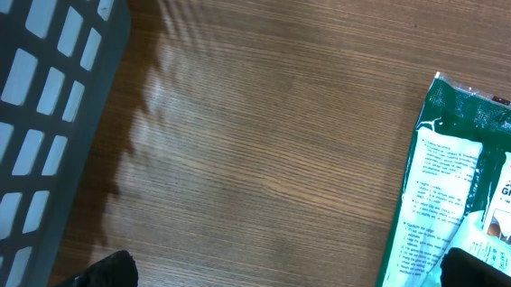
- The grey plastic basket at <63, 35>, left or right of the fingertips, and how much? Use meters. Tell me briefly.
- Looks like 0.128 m to the left.
- By how much should the gripper move forward to bring its tips level with the green glove package at <490, 168>? Use meters. Tell me briefly.
- 0.136 m ahead.
- How much does the wrist need to advance for the fingertips to be even with the grey plastic basket at <63, 35>? Use meters. Tell me briefly.
- 0.109 m more.
- In the tool frame, what's the up-or-down component of the offset to the grey plastic basket at <63, 35> from the tool axis? Use meters. Tell me briefly.
- Should be 0.065 m up.
- What direction, left or right, puts the gripper in line with the green glove package at <490, 168>? Tell me briefly.
- Right!
